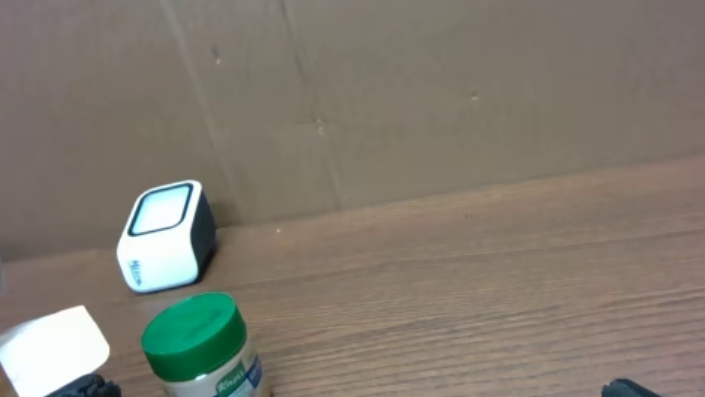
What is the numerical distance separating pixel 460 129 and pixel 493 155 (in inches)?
2.04

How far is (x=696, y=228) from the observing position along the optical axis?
0.418 meters

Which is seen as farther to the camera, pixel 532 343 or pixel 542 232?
pixel 542 232

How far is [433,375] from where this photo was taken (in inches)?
13.31

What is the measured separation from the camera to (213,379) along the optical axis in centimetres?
30.8

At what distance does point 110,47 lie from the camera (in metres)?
0.624

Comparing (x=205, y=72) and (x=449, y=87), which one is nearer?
(x=449, y=87)

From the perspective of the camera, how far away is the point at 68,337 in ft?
0.829

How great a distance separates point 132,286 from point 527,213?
0.452m

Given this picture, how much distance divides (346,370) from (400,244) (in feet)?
0.620

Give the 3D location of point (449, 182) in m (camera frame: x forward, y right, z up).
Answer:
(0.616, 0.124, 0.020)

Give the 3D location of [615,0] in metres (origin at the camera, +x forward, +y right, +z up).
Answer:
(0.502, 0.273, 0.204)

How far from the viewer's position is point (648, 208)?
46.5cm

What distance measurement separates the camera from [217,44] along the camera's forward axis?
23.50 inches

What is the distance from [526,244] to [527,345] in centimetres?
14.0

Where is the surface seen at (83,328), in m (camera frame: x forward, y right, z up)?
(0.258, -0.143, -0.070)

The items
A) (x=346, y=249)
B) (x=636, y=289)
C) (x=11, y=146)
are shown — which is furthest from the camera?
(x=11, y=146)

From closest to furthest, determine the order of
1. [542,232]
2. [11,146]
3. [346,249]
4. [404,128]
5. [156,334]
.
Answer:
1. [156,334]
2. [542,232]
3. [346,249]
4. [404,128]
5. [11,146]

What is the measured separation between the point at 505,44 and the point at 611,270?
0.275 meters

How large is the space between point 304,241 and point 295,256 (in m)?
0.033

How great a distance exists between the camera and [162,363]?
0.994ft

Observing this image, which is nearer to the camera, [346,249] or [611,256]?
[611,256]

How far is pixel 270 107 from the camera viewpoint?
2.028ft
